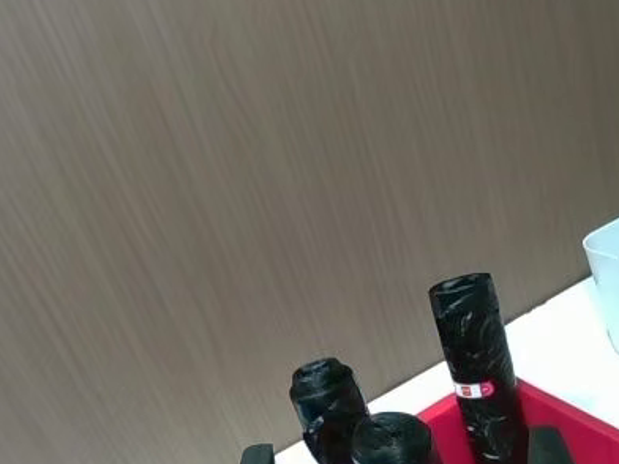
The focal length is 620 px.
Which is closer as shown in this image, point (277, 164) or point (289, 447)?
point (277, 164)

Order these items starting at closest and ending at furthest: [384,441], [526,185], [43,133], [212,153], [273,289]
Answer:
[384,441] → [43,133] → [212,153] → [273,289] → [526,185]

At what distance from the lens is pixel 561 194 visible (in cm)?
67.8

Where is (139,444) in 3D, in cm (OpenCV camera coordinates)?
(-14.6, 18.4, 54.9)

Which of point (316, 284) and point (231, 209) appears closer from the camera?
point (231, 209)

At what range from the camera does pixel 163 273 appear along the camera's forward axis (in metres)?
0.537

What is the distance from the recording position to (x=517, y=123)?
641 millimetres

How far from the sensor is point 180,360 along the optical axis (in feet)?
1.811

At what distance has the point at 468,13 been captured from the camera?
1.966 ft

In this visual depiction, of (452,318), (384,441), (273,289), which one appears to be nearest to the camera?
(384,441)

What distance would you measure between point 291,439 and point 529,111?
41.7cm

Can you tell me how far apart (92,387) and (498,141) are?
44.9 cm

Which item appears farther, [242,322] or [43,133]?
[242,322]

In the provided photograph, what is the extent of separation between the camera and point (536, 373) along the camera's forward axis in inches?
22.69

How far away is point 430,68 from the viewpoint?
59.5cm

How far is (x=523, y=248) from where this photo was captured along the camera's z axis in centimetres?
67.3

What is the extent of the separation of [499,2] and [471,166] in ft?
0.540

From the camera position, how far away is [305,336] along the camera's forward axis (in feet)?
1.945

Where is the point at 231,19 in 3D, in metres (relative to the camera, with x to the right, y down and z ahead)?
(-0.063, -0.174, 0.525)

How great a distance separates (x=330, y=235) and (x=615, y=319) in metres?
0.271

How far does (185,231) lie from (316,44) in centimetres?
19.7

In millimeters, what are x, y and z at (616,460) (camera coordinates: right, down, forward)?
(193, 144, 369)

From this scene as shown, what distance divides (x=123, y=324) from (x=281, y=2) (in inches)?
11.81
